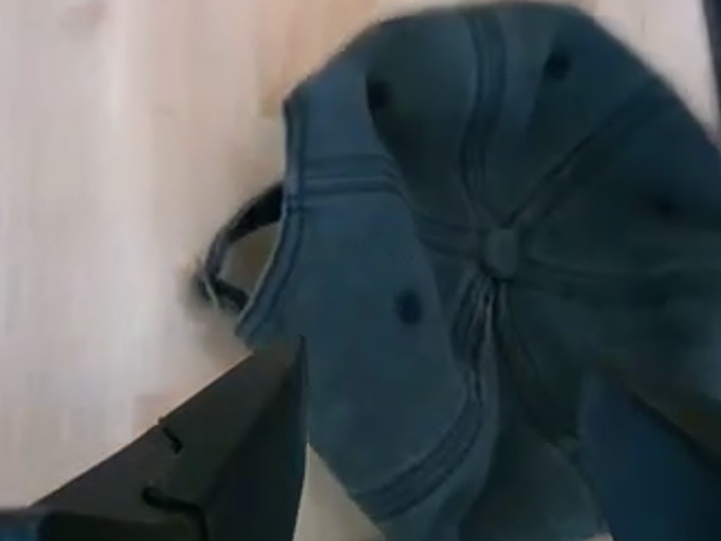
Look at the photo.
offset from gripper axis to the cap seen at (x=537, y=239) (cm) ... right: 4.4 / down: 3.2
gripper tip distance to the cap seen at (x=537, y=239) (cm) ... 15.9
